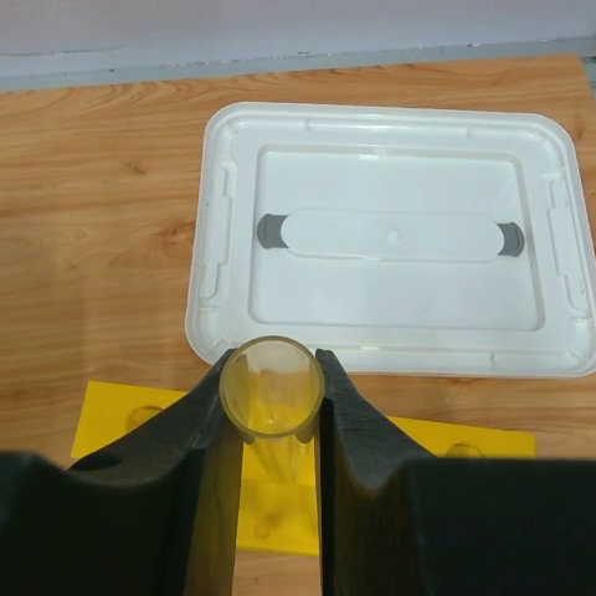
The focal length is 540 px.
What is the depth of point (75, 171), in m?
0.421
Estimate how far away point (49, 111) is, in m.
0.441
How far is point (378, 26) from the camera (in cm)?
45.2
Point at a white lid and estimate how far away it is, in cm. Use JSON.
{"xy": [375, 191], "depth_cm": 42.0}
